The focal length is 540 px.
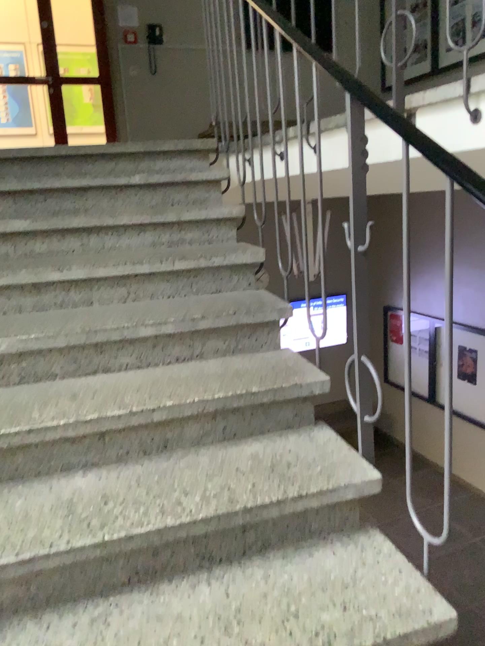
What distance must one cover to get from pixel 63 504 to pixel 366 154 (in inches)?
46.6

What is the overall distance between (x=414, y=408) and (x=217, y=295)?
2.82 ft

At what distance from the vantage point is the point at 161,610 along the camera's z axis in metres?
1.14

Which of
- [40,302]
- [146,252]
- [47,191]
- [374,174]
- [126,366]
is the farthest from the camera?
[47,191]

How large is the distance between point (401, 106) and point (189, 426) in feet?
4.36

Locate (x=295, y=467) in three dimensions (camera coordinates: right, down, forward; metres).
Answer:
(0.14, 0.39, 1.38)

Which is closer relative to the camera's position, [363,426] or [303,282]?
[363,426]

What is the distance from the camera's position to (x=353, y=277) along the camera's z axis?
137 centimetres

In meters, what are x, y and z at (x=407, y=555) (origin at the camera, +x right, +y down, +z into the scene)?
(0.39, 0.56, 1.25)

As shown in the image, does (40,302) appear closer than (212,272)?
Yes

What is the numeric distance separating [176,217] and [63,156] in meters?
0.79

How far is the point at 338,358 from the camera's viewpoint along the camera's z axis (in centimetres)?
158

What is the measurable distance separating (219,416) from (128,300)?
0.59 meters

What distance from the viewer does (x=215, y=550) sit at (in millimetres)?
1282

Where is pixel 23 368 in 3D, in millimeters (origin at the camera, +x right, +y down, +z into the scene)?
(-673, 162, 1650)

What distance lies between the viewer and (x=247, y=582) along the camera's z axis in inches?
47.5

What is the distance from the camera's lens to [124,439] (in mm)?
1482

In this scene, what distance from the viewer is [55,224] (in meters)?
2.15

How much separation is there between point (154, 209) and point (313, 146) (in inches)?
29.1

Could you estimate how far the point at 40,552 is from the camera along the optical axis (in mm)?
1129

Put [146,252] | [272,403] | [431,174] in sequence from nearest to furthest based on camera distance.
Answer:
[431,174] → [272,403] → [146,252]

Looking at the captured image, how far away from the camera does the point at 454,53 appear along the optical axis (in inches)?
65.6
